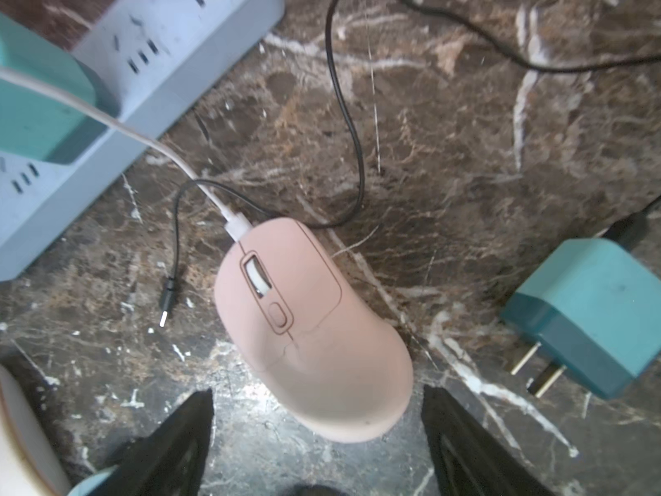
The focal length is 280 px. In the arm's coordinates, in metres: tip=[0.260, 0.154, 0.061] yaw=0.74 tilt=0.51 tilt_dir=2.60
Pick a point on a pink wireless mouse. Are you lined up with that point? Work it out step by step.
Pink wireless mouse: at (309, 330)
Where the gripper would land: (325, 385)
Offset right in the picture ~ -0.007 m
Offset up in the picture ~ 0.020 m
Picture right, in the arm's axes = (cos(yaw), sin(yaw)) = (cos(0.74), sin(0.74)) = (0.738, 0.674)
Picture up, in the arm's axes = (-sin(yaw), cos(yaw)) = (-0.674, 0.738)
Move = offset right * picture right + offset up * picture up = -0.007 * (0.738, 0.674) + 0.020 * (-0.674, 0.738) = (-0.019, 0.010) m
New position = tip + move = (0.260, 0.154) + (-0.019, 0.010) = (0.241, 0.164) m
Length of the move = sqrt((-0.019)**2 + 0.010**2) = 0.021 m
Lined up (within 0.02 m)? 0.021 >= 0.02, so no
